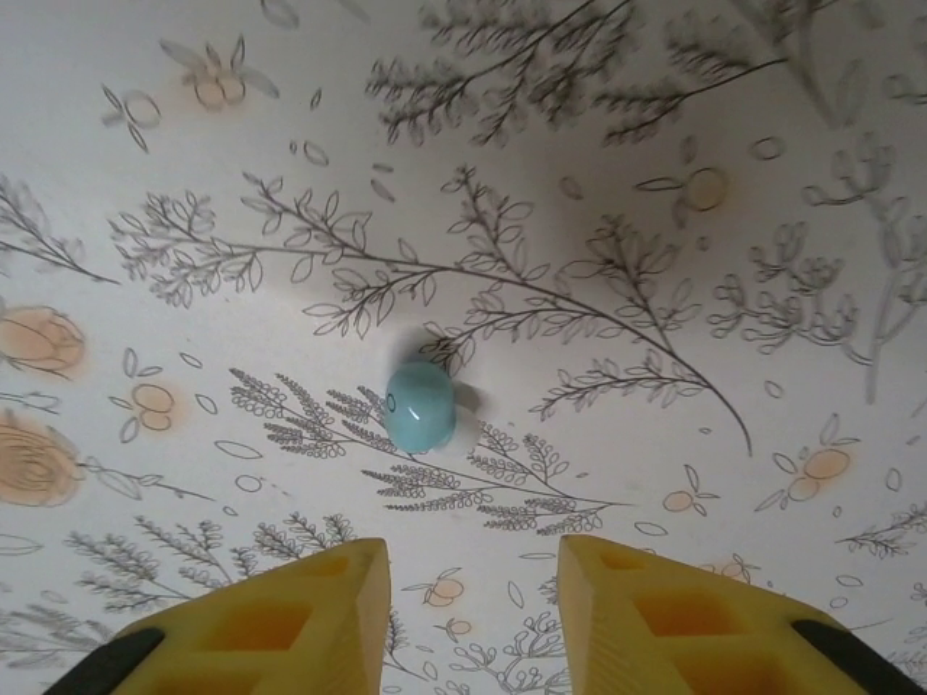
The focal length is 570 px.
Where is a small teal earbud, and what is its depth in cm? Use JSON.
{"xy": [420, 390], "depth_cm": 12.2}
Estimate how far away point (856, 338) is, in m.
0.137
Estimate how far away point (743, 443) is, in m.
0.152
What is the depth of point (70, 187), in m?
0.106
